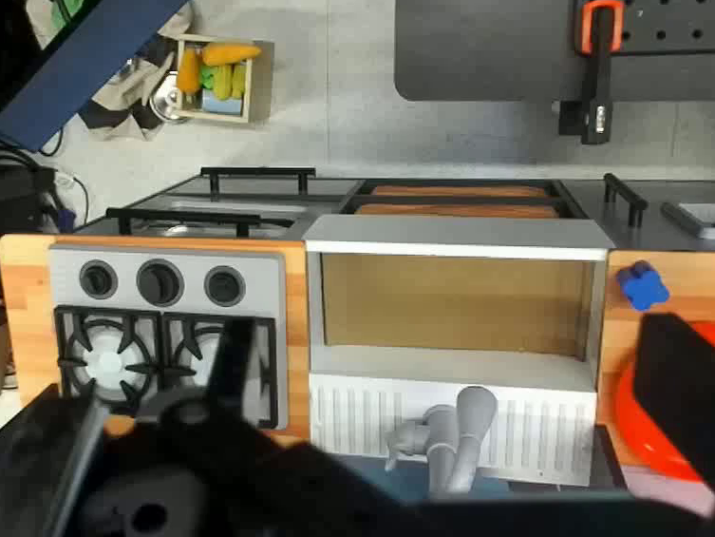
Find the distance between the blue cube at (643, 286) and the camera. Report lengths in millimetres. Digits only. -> 738
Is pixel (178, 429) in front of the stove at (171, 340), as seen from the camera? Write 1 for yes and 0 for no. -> 1
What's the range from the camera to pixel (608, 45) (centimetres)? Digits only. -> 56.5
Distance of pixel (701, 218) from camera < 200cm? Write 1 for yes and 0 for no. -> 1
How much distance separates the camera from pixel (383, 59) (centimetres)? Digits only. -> 133.5
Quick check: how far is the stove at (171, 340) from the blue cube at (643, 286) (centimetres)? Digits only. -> 54.8
